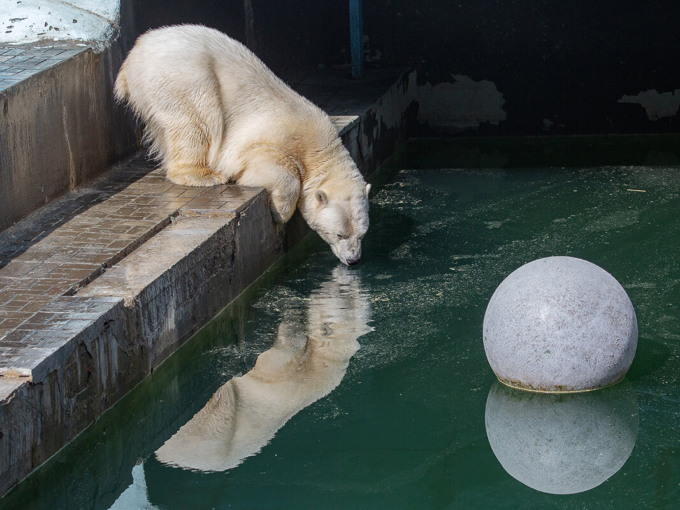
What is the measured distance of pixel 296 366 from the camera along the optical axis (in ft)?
17.8

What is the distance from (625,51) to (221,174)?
6308 mm

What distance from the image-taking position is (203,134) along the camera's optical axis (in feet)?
22.9

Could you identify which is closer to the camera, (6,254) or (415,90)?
(6,254)

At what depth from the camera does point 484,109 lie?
11688mm

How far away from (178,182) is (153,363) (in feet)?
6.99

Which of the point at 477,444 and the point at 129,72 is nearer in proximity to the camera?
the point at 477,444

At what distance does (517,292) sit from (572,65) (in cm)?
744

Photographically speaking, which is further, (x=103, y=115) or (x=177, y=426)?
(x=103, y=115)

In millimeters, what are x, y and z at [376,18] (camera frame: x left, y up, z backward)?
(-470, 3004, -11781)

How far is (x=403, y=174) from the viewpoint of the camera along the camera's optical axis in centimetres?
983

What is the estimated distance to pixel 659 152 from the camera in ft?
34.2

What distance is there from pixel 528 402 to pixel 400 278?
209cm

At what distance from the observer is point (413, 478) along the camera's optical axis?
166 inches

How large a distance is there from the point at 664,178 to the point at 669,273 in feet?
9.45

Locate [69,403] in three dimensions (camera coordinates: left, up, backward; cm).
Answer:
(128, -70, -438)

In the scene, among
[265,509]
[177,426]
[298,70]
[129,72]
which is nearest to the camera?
[265,509]

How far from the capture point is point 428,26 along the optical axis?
11.7 metres

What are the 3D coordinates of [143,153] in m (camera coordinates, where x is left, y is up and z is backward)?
(1.72, 0.89, -8.08)

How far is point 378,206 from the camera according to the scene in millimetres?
8664

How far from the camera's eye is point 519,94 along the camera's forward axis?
1157cm

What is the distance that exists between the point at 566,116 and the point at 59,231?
7.36 metres

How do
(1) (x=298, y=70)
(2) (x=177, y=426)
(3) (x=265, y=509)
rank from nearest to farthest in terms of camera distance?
(3) (x=265, y=509) → (2) (x=177, y=426) → (1) (x=298, y=70)
